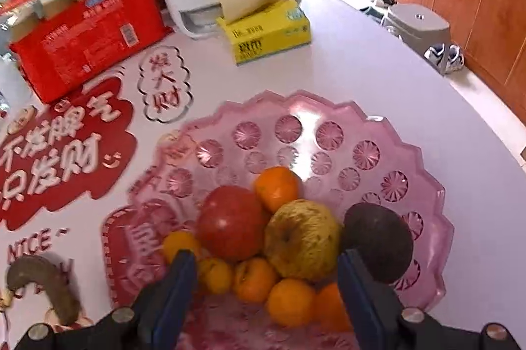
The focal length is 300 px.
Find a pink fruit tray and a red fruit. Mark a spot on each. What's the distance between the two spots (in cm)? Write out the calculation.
Pink fruit tray: at (346, 156), depth ≈ 30.0 cm
Red fruit: at (230, 225), depth ≈ 24.1 cm
Difference in the image plane ≈ 12.5 cm
Depth difference = 30.0 − 24.1 = 5.9 cm
Distance = √(difference in the image plane² + depth difference²) = √(12.5² + 5.9²) = 13.8 cm
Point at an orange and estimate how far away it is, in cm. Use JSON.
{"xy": [291, 299], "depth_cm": 21.2}
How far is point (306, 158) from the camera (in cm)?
31.5
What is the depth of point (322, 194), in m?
0.31
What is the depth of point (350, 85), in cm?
41.0
